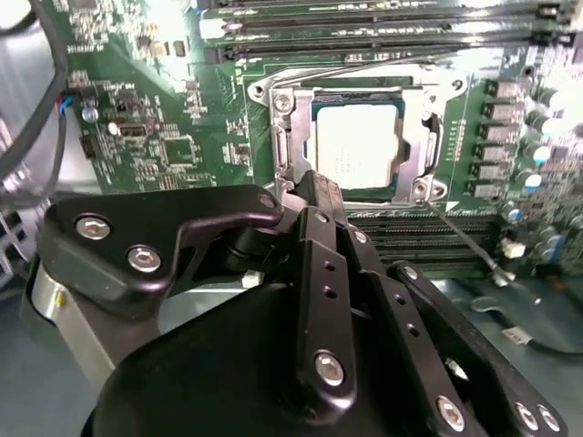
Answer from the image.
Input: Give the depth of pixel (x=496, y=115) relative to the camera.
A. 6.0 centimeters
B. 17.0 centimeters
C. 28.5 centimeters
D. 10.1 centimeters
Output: B. 17.0 centimeters
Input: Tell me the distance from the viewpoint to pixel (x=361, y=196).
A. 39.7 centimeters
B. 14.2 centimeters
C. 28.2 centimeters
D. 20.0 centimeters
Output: D. 20.0 centimeters
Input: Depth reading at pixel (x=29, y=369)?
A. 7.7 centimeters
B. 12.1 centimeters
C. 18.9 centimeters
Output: C. 18.9 centimeters
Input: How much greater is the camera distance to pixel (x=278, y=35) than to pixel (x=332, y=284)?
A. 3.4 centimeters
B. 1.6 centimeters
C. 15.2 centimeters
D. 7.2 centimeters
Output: D. 7.2 centimeters
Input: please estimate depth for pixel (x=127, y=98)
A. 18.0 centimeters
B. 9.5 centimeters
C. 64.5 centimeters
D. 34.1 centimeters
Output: A. 18.0 centimeters
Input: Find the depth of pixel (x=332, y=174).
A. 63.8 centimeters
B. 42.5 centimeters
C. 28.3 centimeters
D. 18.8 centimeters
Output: D. 18.8 centimeters
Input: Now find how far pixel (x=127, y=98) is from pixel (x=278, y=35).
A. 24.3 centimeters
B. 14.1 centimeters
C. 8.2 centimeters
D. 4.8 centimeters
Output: C. 8.2 centimeters
